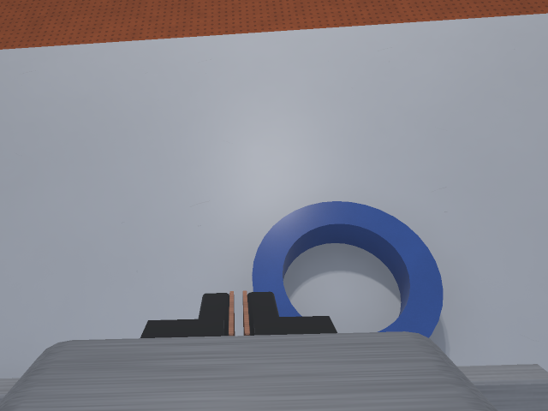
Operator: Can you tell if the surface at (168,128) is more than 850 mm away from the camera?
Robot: No.
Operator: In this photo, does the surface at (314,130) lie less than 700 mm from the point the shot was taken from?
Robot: Yes.
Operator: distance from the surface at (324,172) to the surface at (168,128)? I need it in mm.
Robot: 142
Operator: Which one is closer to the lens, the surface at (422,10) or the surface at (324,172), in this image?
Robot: surface at (324,172)
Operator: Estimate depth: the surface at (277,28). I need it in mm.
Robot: 1705
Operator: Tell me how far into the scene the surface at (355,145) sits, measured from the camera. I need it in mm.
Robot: 374
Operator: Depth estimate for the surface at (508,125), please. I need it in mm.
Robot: 388
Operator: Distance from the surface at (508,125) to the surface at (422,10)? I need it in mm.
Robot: 1579
